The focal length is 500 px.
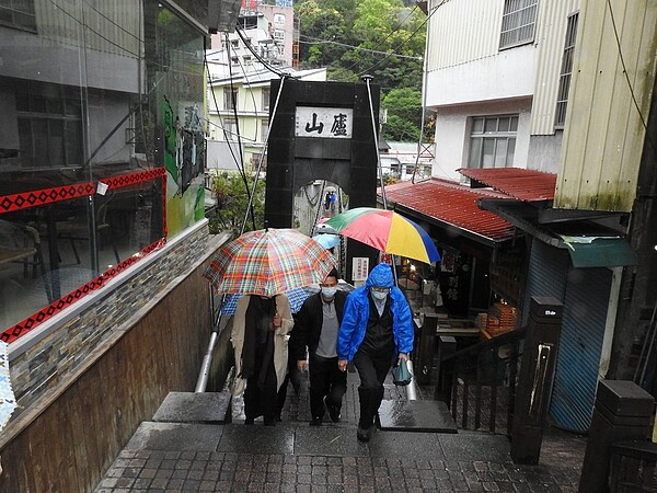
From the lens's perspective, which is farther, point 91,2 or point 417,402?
point 417,402

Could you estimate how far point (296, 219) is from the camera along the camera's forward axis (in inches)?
1054

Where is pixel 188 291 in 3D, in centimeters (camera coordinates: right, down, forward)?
(-240, 78, 866)

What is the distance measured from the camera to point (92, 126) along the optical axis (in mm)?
5066

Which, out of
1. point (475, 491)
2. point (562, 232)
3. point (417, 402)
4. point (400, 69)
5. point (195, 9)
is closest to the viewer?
point (475, 491)

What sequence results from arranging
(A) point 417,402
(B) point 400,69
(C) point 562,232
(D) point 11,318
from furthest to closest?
(B) point 400,69
(C) point 562,232
(A) point 417,402
(D) point 11,318

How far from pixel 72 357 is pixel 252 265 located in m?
1.81

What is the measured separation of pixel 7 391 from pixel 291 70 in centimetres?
2950

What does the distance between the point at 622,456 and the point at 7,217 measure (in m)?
4.81

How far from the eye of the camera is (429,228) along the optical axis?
14.3 meters

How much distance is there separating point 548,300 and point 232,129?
98.5ft

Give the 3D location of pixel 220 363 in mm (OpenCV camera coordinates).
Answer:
(-2303, 2490, 10742)

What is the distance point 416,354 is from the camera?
9.75 m

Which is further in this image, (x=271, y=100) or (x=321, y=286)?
(x=271, y=100)

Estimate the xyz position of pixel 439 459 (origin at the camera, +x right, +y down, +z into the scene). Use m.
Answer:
(1.10, 2.11, 4.99)

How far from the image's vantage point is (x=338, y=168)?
10.4 m

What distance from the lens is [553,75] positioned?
10133mm

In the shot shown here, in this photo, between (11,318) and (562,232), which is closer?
(11,318)

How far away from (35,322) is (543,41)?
10.5 meters

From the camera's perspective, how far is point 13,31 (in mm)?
3760

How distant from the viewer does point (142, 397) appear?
19.4ft

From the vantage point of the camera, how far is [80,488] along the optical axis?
4273 millimetres

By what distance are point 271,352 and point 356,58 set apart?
3782 centimetres
